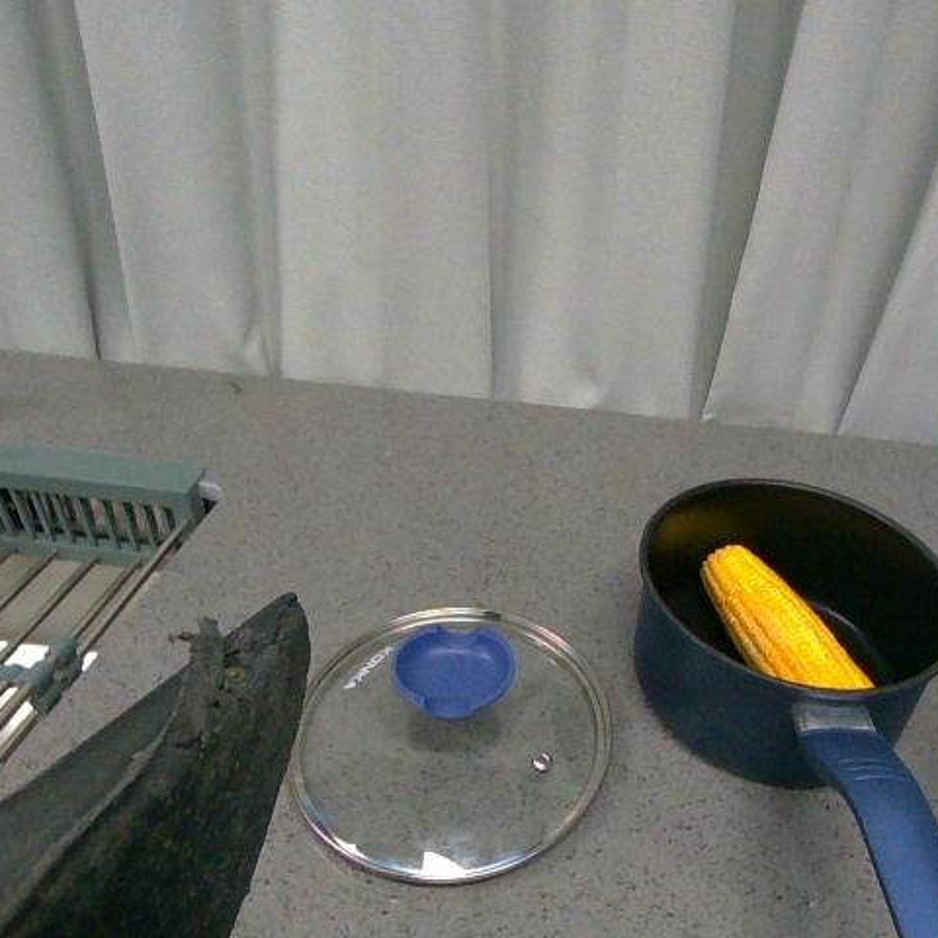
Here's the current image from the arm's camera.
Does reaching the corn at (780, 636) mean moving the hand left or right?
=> That's right.
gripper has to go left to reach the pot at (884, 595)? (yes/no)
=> no
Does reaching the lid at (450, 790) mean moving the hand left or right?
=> It's left for the lid at (450, 790).
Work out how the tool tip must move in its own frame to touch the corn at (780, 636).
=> Go 10.8 cm to the right, 20.8 cm down and 23.5 cm forward.
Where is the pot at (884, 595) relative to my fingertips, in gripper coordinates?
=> The TCP reaches the pot at (884, 595) after a tool-frame translation of 18.6 cm to the right, 22.4 cm down and 28.8 cm forward.
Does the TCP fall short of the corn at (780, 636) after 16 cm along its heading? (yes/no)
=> yes
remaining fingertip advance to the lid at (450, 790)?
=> Something like 18.2 cm.
